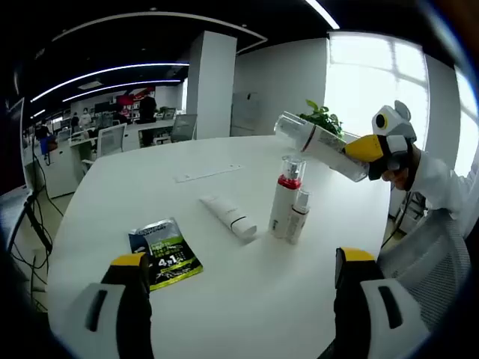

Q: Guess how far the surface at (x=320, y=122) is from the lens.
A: It's about 869 mm away.
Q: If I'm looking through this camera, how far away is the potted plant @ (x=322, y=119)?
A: It's roughly 869 mm from the lens.
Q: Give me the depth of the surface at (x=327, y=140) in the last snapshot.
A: Roughly 143 mm from the viewpoint.
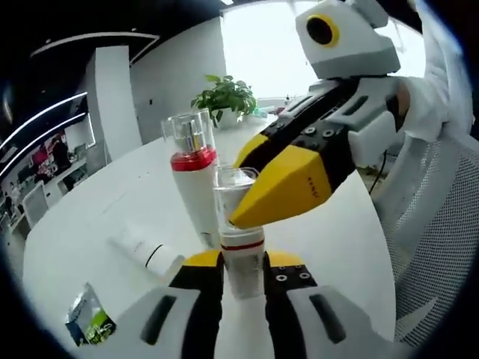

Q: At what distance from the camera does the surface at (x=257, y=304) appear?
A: 120 mm from the camera.
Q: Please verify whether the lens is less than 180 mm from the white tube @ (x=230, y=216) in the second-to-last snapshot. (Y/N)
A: N.
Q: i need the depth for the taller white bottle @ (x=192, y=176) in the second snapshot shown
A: That's 128 mm.
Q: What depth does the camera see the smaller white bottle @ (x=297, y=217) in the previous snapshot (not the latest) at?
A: Estimated at 270 mm.
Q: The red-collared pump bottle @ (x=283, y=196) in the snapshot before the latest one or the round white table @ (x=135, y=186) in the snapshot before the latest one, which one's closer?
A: The red-collared pump bottle is in front.
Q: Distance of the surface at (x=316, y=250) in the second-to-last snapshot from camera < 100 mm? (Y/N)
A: N.
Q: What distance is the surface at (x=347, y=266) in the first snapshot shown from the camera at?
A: Maybe 68 mm.
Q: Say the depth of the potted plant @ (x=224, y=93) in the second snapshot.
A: The potted plant @ (x=224, y=93) in the second snapshot sits about 781 mm away.
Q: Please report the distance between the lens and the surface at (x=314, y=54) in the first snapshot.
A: The camera is 1858 mm from the surface at (x=314, y=54) in the first snapshot.
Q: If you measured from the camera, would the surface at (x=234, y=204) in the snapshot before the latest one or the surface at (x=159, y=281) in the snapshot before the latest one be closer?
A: It's the surface at (x=159, y=281) in the snapshot before the latest one.
